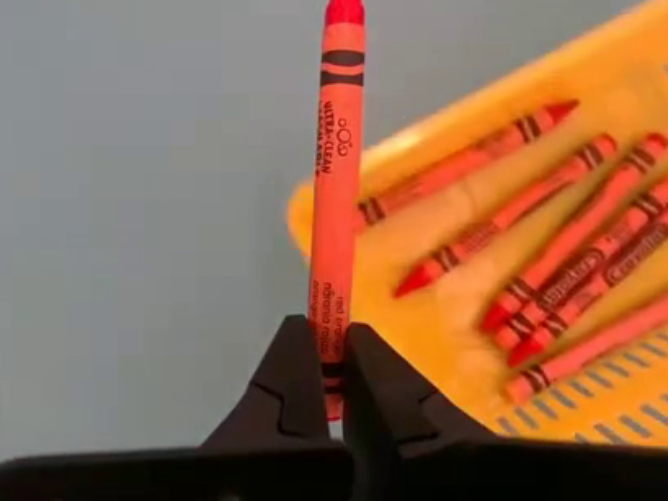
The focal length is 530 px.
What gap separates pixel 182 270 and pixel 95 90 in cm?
7.1

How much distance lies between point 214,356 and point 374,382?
0.121m

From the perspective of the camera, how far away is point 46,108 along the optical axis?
181 mm

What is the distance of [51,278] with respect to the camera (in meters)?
0.182

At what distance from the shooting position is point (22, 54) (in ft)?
0.592

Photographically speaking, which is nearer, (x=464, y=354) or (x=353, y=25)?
(x=353, y=25)

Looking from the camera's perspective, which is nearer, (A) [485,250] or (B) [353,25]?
(B) [353,25]

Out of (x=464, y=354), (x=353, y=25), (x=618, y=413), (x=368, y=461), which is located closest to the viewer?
(x=368, y=461)

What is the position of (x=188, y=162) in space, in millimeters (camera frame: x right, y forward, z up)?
(-52, 186, 31)

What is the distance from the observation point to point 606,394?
0.183 meters

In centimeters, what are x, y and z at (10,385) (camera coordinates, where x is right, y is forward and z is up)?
(-11.8, 18.1, -4.9)

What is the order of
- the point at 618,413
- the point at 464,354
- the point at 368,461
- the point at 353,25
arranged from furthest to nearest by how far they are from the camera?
the point at 464,354
the point at 618,413
the point at 353,25
the point at 368,461

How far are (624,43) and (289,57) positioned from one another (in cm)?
10.2

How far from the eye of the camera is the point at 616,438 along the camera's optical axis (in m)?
0.167

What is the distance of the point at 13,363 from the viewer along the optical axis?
0.595ft

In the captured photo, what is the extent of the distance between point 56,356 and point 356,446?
14.6cm

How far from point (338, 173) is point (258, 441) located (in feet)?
0.184

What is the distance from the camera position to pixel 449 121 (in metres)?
0.138

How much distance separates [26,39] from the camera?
0.592ft

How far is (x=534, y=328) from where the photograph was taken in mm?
190

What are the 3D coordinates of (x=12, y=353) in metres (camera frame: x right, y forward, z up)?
(-0.117, 0.181, -0.037)

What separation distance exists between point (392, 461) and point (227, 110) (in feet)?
0.493
